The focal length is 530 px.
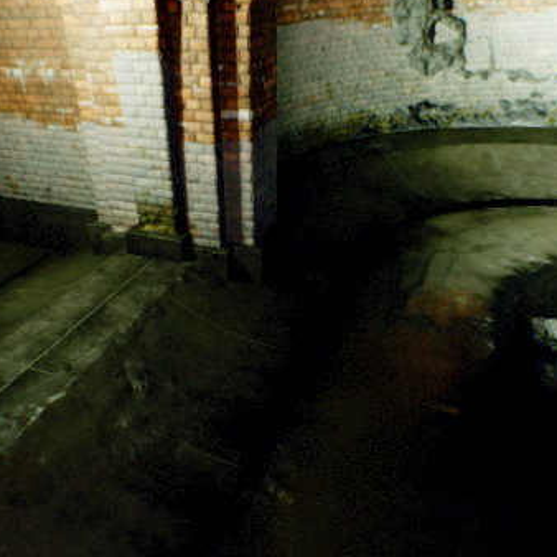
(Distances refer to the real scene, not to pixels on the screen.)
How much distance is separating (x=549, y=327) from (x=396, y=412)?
1749mm

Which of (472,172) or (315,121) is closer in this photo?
(315,121)

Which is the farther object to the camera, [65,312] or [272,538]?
[65,312]

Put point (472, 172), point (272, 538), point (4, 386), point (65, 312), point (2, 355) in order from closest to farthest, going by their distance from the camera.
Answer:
point (272, 538), point (4, 386), point (2, 355), point (65, 312), point (472, 172)

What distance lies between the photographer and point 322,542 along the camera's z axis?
309 centimetres

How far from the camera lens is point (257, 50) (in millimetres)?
4419

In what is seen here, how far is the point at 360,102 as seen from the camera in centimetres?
773

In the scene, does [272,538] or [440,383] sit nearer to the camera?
[272,538]

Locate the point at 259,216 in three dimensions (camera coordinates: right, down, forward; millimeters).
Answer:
(-212, -605, 5150)

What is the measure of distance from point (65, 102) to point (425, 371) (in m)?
4.43

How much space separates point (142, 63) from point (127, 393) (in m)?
2.67

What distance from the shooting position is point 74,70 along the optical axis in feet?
15.9

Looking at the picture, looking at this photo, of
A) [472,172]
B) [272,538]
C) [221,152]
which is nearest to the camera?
[272,538]

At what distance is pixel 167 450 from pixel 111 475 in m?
0.39

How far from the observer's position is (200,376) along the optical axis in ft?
13.3

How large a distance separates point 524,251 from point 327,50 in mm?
3510

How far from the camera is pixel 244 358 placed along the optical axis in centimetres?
431

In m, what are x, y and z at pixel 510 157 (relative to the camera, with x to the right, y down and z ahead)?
(3.45, -1.84, 8.31)

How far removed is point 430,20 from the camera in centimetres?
759

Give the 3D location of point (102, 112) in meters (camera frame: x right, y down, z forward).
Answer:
(-1.65, -1.54, 4.79)

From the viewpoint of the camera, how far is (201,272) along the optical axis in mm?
5013

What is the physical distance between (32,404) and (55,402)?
0.15 m

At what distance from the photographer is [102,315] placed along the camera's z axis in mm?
4243
